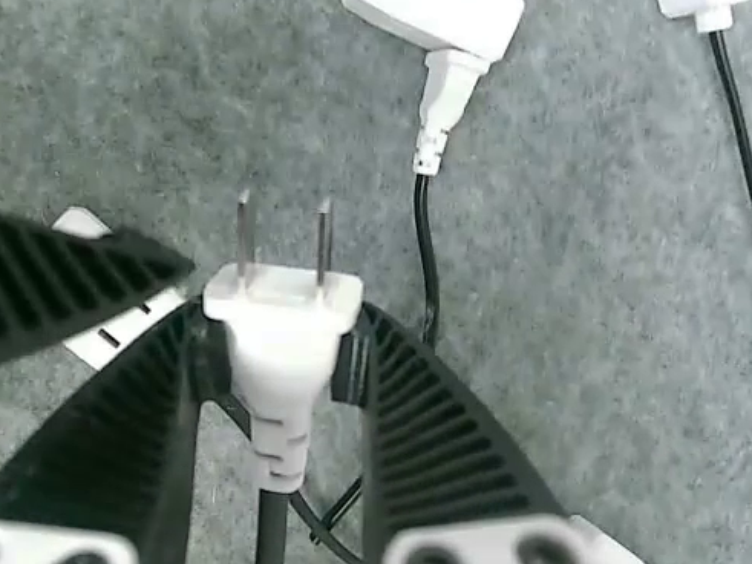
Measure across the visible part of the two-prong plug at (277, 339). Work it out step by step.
Physical span ≈ 2.4 cm
Opposite edges: (207, 316), (335, 359)
Apparent span = √((335 - 207)² + (359 - 316)²) = 135 px
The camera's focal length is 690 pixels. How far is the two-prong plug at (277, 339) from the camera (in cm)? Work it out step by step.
Distance = focal length · physical span / apparent span = 690 · 2.4 / 135 = 12.3 cm
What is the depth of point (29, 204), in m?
0.199
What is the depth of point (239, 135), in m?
0.213
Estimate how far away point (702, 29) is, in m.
0.249
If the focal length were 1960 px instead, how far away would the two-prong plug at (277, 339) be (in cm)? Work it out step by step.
Distance = focal length · physical span / apparent span = 1960 · 2.4 / 135 = 34.8 cm
